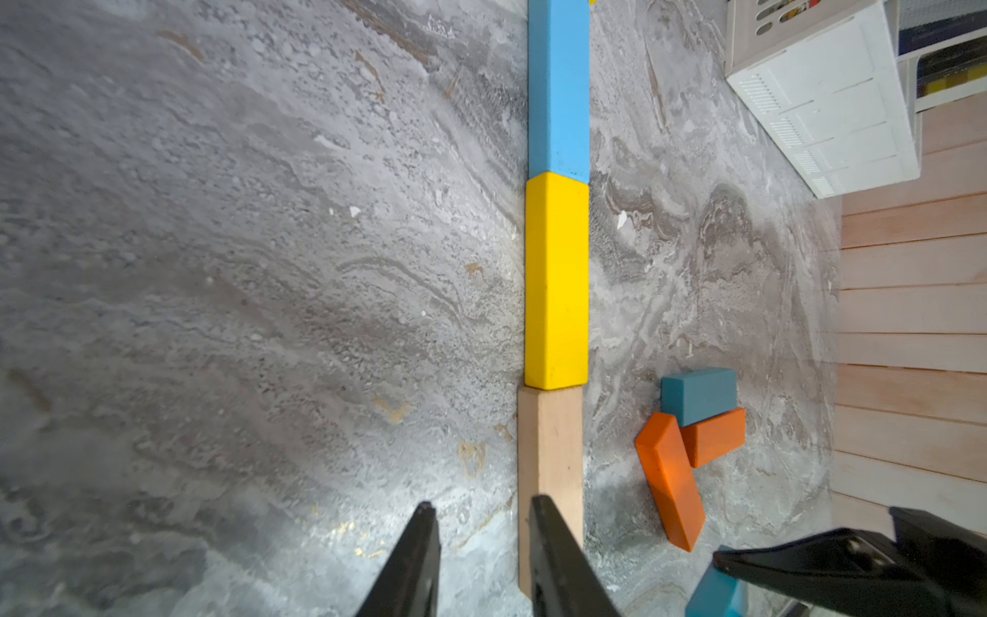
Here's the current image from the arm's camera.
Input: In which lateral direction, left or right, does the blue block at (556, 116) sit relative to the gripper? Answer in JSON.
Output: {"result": "right"}
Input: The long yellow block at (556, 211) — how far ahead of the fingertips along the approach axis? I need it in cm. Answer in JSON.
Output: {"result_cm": 9.3}
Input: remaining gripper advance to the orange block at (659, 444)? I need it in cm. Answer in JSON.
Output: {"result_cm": 8.9}
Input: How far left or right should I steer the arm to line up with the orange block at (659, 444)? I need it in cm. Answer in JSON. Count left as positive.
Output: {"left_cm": -10.4}
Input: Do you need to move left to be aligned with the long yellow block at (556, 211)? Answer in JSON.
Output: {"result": false}
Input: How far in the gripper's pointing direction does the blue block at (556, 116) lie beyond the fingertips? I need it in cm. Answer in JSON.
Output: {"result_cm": 11.2}
